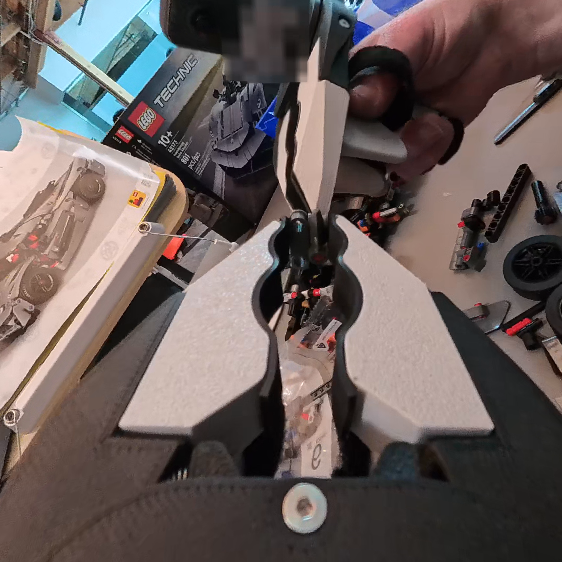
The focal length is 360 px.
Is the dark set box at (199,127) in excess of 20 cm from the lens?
yes
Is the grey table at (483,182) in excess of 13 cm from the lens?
yes
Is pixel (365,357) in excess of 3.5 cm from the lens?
yes
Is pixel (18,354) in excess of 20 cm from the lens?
yes
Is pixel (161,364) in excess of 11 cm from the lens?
no
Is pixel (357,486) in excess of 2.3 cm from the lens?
yes
